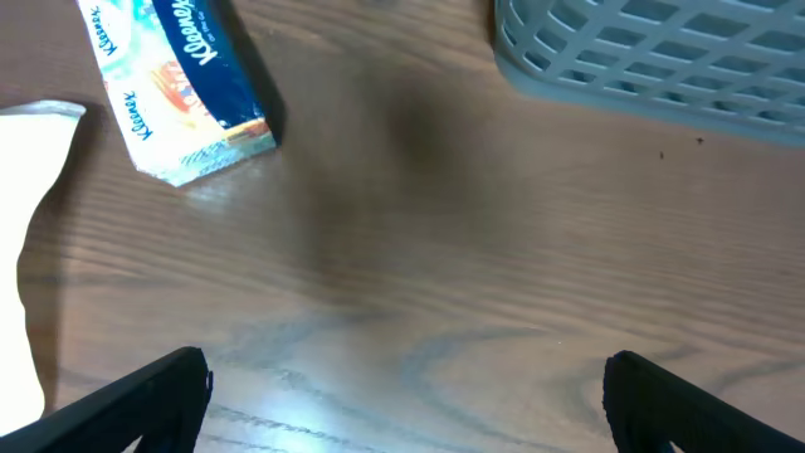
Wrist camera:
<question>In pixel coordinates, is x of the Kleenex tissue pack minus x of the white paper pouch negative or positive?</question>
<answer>positive</answer>
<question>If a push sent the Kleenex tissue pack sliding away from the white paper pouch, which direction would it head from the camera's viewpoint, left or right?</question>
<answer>right</answer>
